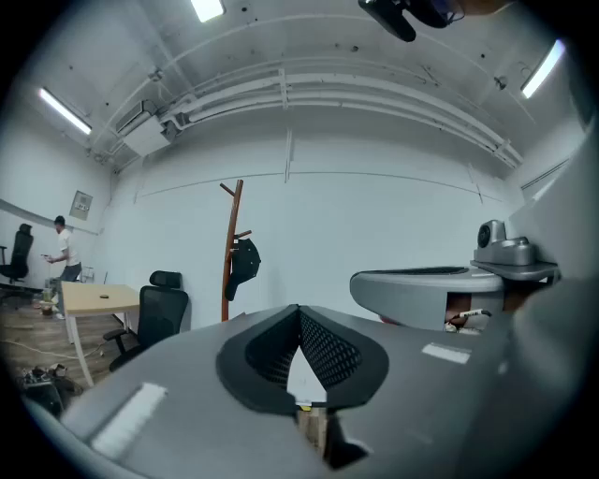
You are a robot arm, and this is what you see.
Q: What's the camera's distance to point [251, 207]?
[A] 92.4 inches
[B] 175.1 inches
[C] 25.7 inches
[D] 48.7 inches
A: D
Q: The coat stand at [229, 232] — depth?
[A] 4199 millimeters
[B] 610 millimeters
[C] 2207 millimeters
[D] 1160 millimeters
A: B
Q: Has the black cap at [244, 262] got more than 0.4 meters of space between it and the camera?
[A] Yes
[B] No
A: A
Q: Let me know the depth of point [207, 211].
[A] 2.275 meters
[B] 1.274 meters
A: B
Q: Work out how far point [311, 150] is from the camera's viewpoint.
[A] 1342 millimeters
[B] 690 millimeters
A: A
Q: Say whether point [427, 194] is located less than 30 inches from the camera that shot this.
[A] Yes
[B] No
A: B
